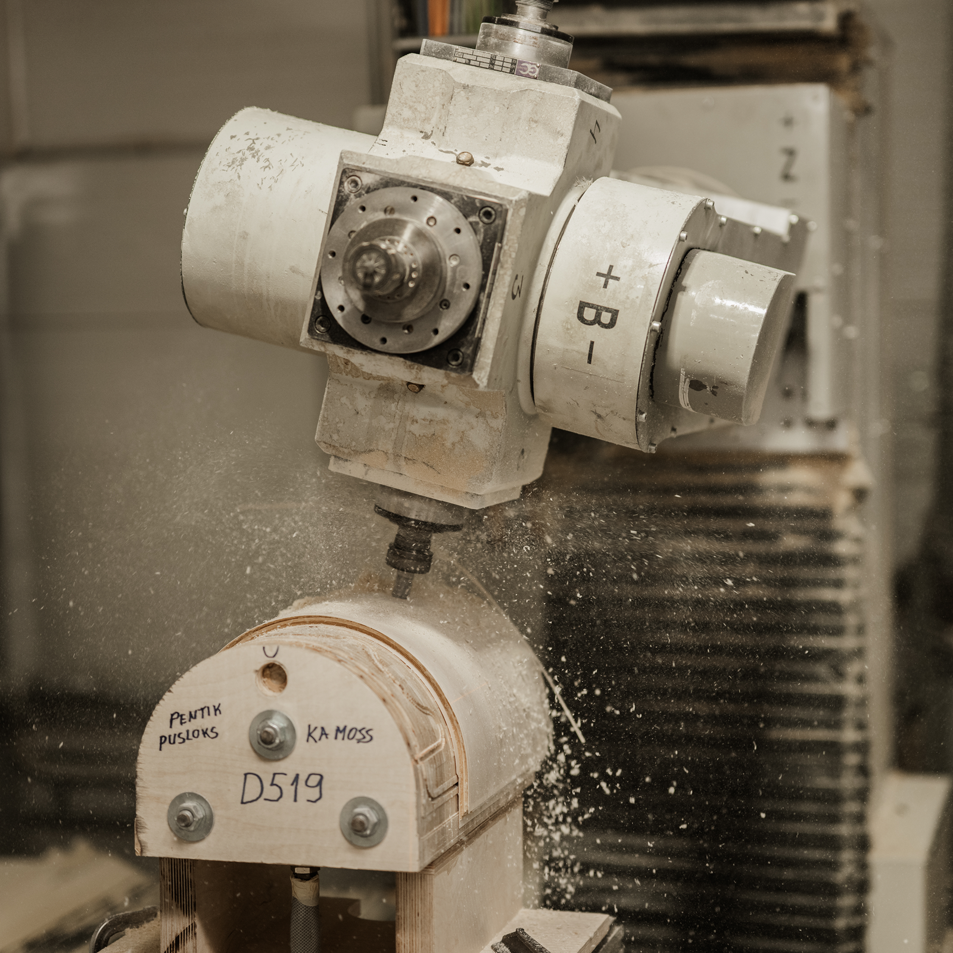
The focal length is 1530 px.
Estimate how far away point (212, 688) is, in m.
1.722
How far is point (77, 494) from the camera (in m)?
2.288
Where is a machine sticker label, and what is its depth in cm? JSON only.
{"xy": [497, 62], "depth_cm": 174.6}
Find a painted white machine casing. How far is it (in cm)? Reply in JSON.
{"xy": [520, 287], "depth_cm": 172.9}
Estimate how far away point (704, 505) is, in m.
2.085
